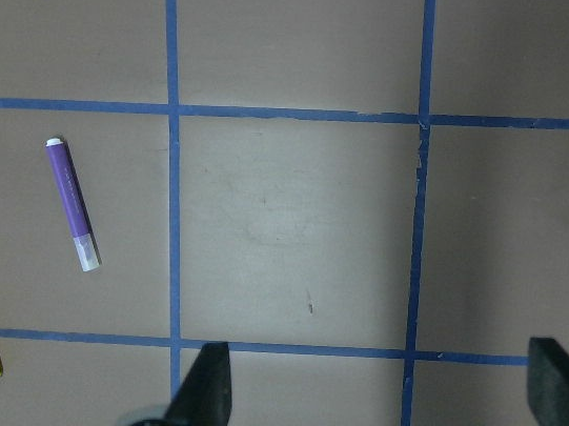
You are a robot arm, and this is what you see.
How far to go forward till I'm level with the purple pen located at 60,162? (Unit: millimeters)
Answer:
~315 mm
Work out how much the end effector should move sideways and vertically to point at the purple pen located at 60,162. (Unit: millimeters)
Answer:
284 mm to the left, then 34 mm up
